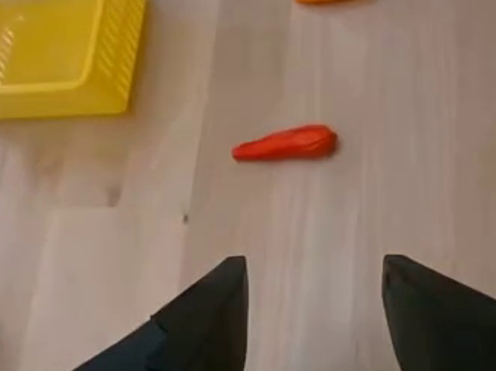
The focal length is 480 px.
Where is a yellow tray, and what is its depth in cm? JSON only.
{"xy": [20, 32], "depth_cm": 34.8}
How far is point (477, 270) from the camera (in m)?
0.223
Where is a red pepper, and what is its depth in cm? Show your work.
Position in the image: (309, 142)
Edges: (238, 145), (336, 141)
Size in the image = √((336 - 238)² + (145 - 141)²) = 98 px
Physical size ≈ 5.4 cm
Distance from the camera = focal length · physical size / size in the image = 480 · 5.4 / 98 = 26.4 cm
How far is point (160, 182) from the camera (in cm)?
28.1
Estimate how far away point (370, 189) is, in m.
0.247
